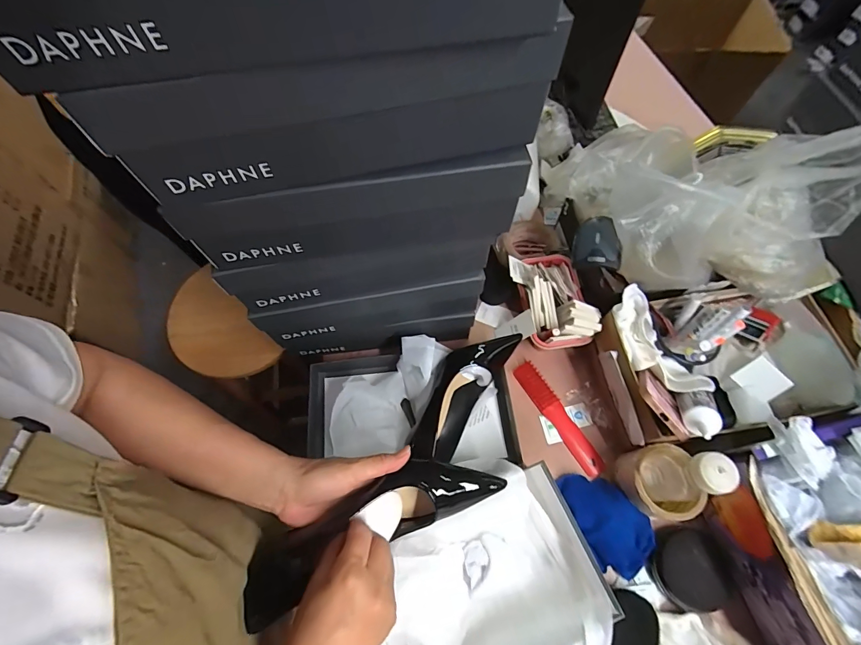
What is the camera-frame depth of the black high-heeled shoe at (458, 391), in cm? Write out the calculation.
Edges: (515, 334), (515, 463)
Physical size across the line of sight ~ 19.7 cm
Apparent size = 463 - 334 = 129 px
Focal length ~ 390 px
Distance from the camera = focal length * physical size / apparent size = 390 * 19.7 / 129 = 59.6 cm
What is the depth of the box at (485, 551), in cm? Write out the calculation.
Edges: (396, 609), (616, 611)
Physical size across the line of sight ~ 26.6 cm
Apparent size = sqrt((616 - 396)**2 + (611 - 609)**2) = 220 px
Distance from the camera = focal length * physical size / apparent size = 390 * 26.6 / 220 = 47.2 cm
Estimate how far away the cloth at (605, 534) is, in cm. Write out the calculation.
Edges: (576, 473), (631, 580)
Physical size across the line of sight ~ 16.0 cm
Apparent size = sqrt((631 - 576)**2 + (580 - 473)**2) = 120 px
Distance from the camera = focal length * physical size / apparent size = 390 * 16.0 / 120 = 52.0 cm
